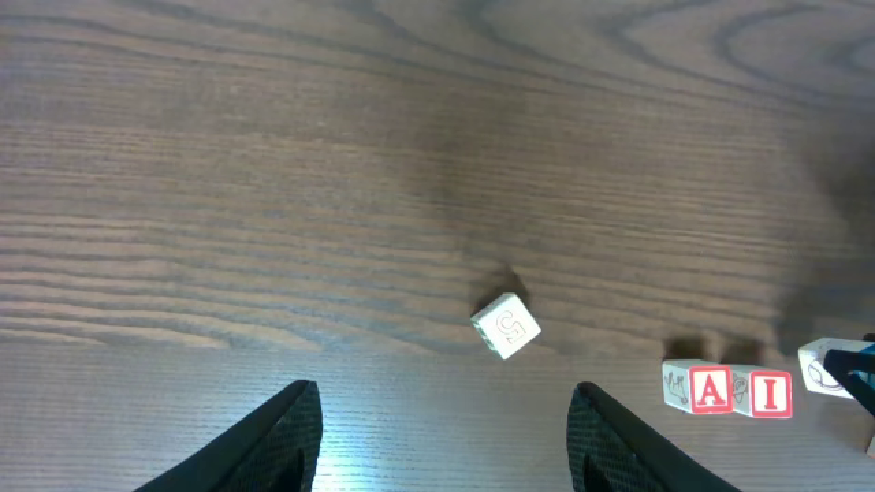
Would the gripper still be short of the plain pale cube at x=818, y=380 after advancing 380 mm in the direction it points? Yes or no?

no

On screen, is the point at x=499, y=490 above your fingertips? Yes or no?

No.

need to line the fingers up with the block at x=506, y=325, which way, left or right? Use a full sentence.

With respect to the fingers, the block at x=506, y=325 is located on the right.

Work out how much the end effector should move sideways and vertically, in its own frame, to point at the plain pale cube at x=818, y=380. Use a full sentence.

To center the plain pale cube at x=818, y=380 on the tool axis, the gripper moves 260 mm right and 144 mm down.

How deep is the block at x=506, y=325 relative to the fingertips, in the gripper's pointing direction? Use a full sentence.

The remaining forward travel before the fingers are even with the block at x=506, y=325 is 157 mm.

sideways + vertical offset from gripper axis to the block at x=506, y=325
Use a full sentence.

In the gripper's frame, pointing the fingers straight at the block at x=506, y=325 calls for a shift of 41 mm right and 95 mm down.

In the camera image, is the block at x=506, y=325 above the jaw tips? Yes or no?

Yes.

